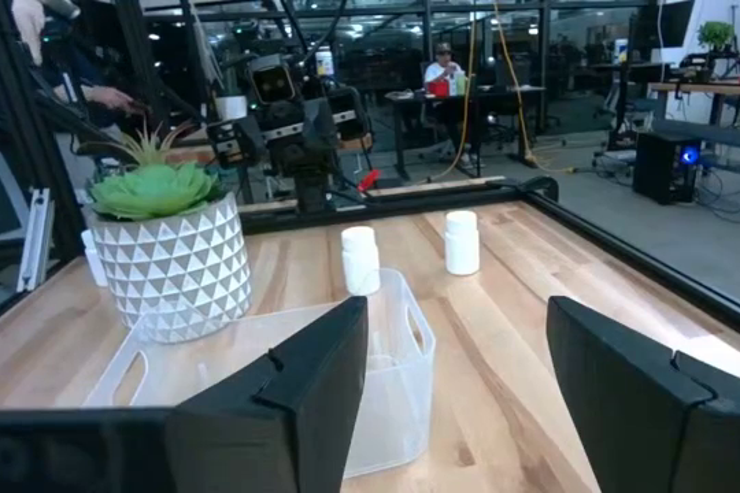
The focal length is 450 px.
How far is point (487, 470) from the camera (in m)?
0.274
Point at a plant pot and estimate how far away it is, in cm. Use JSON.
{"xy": [173, 258], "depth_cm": 40.3}
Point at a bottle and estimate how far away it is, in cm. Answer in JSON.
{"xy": [359, 237], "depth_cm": 49.3}
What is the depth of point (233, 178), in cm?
51.8
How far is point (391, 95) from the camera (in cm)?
366.0
